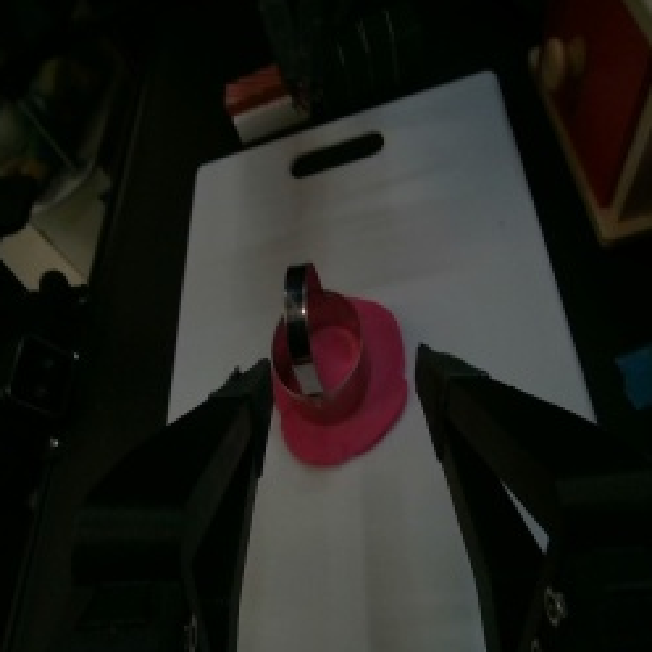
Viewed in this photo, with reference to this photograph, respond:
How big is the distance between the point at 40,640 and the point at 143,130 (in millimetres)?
379

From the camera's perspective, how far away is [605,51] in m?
0.228

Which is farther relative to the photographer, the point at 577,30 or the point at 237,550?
the point at 577,30

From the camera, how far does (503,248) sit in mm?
276

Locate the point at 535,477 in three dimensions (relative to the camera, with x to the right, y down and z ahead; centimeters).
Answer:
(4.0, 2.1, 7.8)

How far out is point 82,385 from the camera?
1.130 feet

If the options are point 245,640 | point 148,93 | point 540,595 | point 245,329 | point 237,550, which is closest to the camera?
point 540,595

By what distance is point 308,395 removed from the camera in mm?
240

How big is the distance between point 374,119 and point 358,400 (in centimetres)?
19.7

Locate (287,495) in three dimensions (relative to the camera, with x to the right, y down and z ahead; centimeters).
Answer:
(-2.4, 7.9, 25.7)

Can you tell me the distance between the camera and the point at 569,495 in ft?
0.234

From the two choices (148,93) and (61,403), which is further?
(148,93)

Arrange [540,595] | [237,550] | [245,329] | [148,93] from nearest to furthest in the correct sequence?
[540,595] < [237,550] < [245,329] < [148,93]

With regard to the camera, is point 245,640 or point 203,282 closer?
point 245,640

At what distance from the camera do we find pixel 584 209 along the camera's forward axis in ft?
0.884

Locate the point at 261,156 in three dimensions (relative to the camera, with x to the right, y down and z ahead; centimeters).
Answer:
(-6.0, -11.9, 38.3)

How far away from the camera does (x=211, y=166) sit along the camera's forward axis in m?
0.400

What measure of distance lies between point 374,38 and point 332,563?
0.303m

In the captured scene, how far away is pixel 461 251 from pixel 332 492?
149 millimetres

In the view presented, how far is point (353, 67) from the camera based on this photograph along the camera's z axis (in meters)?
0.350

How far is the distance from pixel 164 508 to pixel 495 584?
0.079 metres

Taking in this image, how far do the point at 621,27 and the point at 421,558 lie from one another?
233 mm

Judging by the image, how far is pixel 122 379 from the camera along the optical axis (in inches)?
13.15
